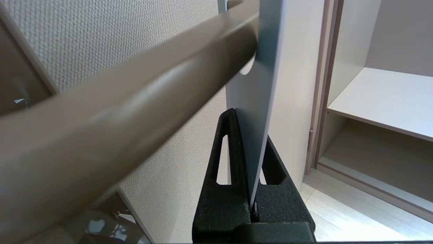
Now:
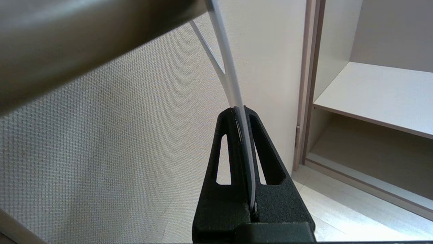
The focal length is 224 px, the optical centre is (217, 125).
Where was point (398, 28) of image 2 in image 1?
[416, 35]
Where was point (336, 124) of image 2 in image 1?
[349, 129]
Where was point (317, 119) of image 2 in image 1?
[331, 124]
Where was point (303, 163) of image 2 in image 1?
[315, 167]
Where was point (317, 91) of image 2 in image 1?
[331, 96]
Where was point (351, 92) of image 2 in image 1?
[365, 97]
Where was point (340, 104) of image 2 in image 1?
[353, 109]
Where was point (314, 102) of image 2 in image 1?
[328, 106]
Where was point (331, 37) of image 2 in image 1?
[347, 43]
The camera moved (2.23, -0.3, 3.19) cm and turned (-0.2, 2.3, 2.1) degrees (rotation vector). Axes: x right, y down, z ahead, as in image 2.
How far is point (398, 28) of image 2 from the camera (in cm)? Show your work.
Same point in image 1: (416, 35)
Lens distortion: small
With the camera's turn undone = (416, 35) rotated by (0.2, -2.3, -2.1) degrees = (397, 30)
Shift in y = 30 - 28 = 2 px, too small to triangulate
Depth by eye ≈ 93.7 cm
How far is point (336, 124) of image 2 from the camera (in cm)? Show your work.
Same point in image 1: (349, 129)
Lens distortion: small
With the camera's turn undone = (349, 129) rotated by (0.2, -2.3, -2.1) degrees = (337, 124)
Shift in x = 337 - 336 = 1 px, too small to triangulate
Depth by eye ≈ 121.2 cm
